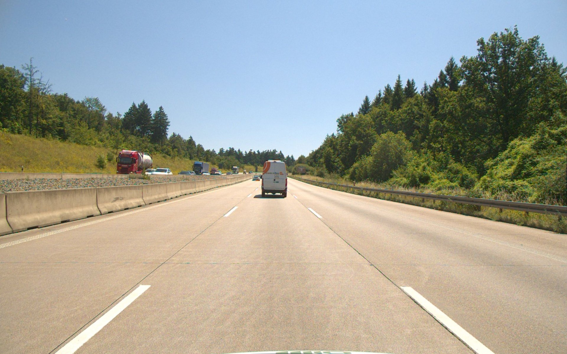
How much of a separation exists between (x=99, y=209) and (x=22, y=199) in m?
5.29

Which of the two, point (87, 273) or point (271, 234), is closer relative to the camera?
point (87, 273)

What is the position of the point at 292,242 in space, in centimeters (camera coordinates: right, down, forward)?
(10, 154, 1119)

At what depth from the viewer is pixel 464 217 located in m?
19.0

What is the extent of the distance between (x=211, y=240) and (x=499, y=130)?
50765 mm

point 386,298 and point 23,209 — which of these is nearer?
point 386,298

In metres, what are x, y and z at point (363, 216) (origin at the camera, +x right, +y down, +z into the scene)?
(3.07, 1.63, 19.43)

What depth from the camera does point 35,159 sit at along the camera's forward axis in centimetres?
6689

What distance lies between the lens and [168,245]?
34.9ft

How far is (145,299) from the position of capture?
19.7 ft

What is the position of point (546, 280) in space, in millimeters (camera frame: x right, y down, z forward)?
(3949, 1548, 7284)

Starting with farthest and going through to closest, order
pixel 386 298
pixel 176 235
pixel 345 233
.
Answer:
pixel 345 233 > pixel 176 235 > pixel 386 298

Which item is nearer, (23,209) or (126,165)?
(23,209)

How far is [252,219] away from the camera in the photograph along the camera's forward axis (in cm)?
1712

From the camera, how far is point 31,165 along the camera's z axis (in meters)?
63.3

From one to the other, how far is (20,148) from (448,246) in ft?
229

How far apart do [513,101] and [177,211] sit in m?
48.1

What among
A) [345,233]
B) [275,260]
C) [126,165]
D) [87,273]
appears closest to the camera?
[87,273]

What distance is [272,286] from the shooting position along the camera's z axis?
6.70 meters

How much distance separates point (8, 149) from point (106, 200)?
52.8 m

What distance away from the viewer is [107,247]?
10.2m

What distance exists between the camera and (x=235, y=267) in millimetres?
8054

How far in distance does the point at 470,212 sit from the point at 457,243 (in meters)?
10.8
